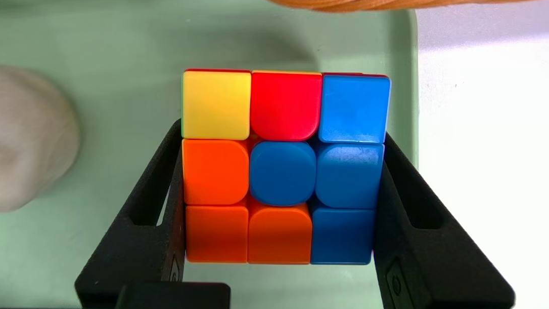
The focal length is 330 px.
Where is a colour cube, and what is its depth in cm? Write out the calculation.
Location: (284, 166)
Opposite edges: (183, 165), (381, 169)
Apparent size = sqrt((381 - 183)**2 + (169 - 165)**2) = 198 px
Actual size ~ 5.8 cm
Distance from the camera = focal length * actual size / apparent size = 330 * 5.8 / 198 = 9.7 cm
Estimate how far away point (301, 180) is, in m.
0.098
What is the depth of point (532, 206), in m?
0.166
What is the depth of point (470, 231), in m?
0.168
